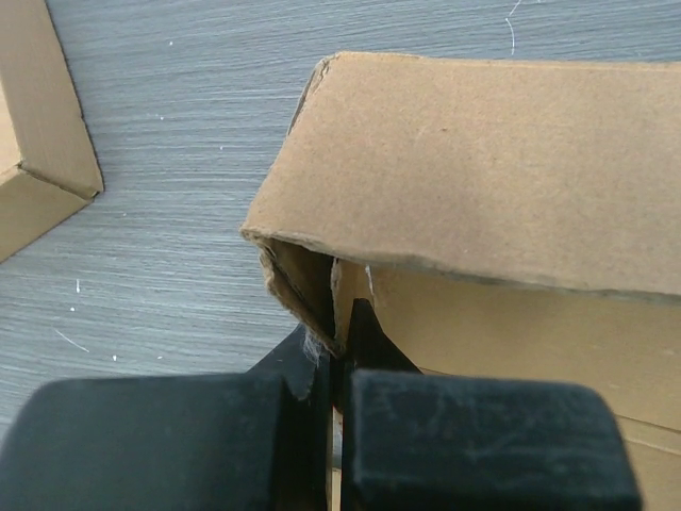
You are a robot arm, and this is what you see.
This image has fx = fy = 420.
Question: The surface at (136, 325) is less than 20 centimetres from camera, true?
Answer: No

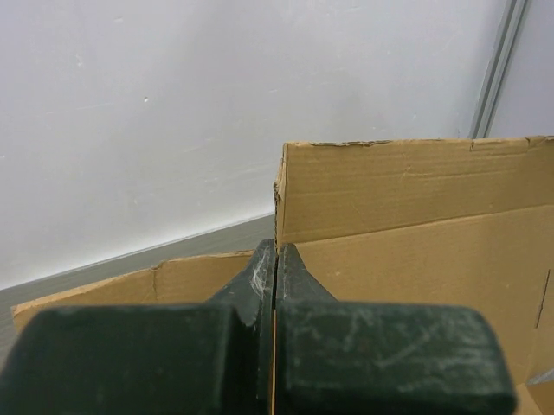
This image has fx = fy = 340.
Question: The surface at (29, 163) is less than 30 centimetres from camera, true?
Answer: No

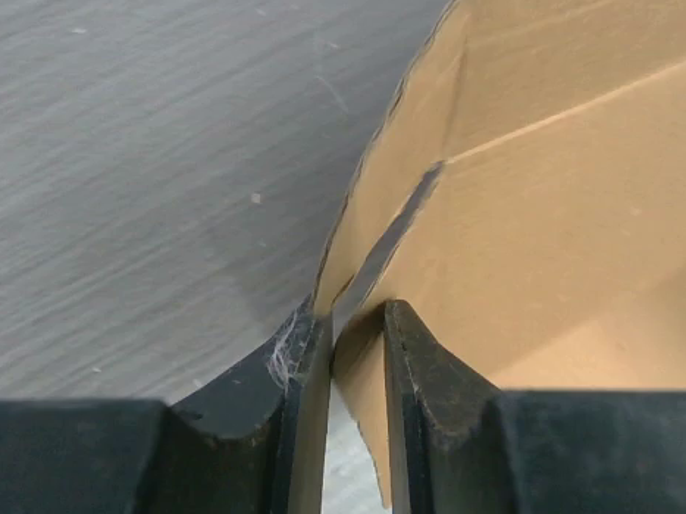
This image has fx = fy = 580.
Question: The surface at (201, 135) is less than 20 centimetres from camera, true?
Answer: No

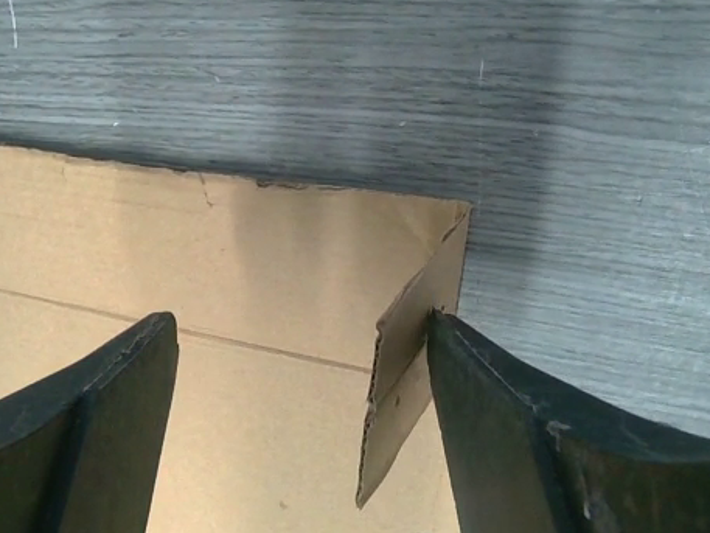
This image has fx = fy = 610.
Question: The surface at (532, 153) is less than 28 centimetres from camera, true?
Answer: Yes

